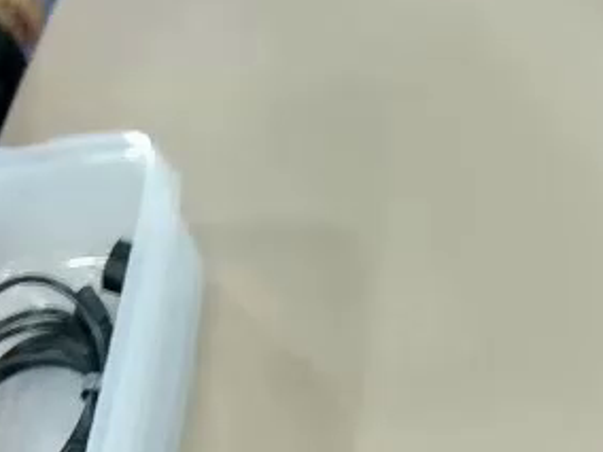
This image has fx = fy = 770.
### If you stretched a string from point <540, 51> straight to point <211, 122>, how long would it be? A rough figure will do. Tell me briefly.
Going straight from point <540, 51> to point <211, 122> covers 25 centimetres.

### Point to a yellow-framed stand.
This photo doesn't show any yellow-framed stand.

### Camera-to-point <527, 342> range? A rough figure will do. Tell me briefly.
In this image, the depth of point <527, 342> is roughly 43 centimetres.

